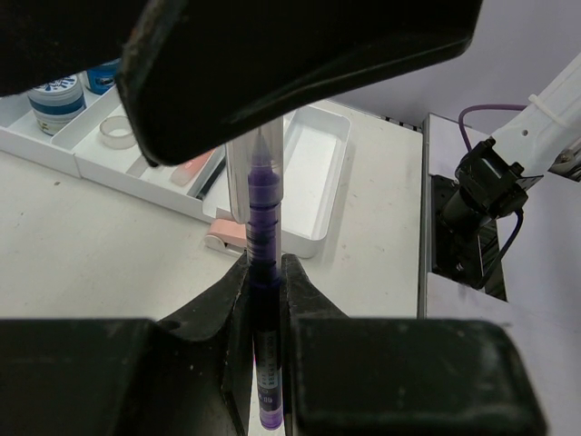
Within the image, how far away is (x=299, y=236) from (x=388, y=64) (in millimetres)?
354

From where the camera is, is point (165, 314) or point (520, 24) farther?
point (520, 24)

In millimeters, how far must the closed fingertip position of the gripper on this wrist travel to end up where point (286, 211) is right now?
347

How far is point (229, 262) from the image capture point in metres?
0.430

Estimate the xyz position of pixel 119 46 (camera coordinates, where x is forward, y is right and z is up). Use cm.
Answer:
(8.9, -4.2, 4.4)

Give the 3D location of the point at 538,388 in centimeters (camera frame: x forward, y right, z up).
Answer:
(41.5, 30.0, -19.6)

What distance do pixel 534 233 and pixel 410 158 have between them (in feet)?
0.772

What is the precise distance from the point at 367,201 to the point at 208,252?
0.255 meters

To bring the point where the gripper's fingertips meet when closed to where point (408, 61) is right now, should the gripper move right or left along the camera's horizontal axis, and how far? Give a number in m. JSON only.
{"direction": "right", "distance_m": 0.032}

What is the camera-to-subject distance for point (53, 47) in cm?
7.9

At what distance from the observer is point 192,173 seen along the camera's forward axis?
1.582 ft

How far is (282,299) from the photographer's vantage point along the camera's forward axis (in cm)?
9.5

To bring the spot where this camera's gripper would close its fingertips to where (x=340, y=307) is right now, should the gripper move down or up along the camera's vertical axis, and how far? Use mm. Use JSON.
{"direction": "down", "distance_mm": 86}

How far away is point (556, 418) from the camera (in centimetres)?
39.8

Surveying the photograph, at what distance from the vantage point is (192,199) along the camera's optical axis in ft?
1.406

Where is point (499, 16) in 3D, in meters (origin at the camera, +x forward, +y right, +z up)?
(0.583, 0.358, 0.338)

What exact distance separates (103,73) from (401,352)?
0.621 meters

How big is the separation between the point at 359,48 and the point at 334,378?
2.46 inches

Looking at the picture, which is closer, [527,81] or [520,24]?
[520,24]

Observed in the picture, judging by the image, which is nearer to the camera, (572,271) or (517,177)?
(517,177)

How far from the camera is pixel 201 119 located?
50 millimetres

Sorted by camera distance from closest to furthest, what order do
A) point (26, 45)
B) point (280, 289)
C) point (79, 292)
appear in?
point (26, 45)
point (280, 289)
point (79, 292)

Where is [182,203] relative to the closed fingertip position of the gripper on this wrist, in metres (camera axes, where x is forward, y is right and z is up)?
(0.288, -0.118, 0.039)

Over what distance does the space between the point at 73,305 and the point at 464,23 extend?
402 millimetres

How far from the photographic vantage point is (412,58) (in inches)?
2.97

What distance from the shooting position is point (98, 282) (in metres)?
0.381

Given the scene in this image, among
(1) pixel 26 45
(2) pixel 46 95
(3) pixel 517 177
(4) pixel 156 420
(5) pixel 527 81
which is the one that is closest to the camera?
(4) pixel 156 420
